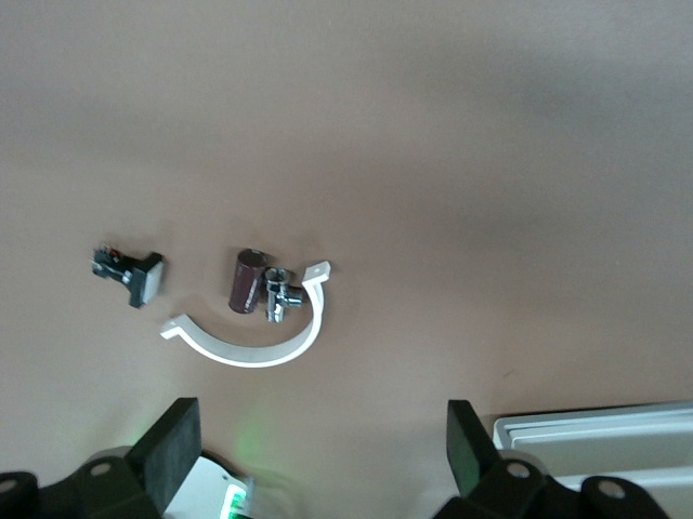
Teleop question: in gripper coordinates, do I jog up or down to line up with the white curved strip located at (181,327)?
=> down
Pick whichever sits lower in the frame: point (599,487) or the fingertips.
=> point (599,487)
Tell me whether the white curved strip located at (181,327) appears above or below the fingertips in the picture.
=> above
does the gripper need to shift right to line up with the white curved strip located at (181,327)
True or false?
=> false
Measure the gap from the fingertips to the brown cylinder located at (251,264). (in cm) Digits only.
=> 25.3
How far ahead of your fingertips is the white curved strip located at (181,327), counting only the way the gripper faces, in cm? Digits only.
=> 27.8
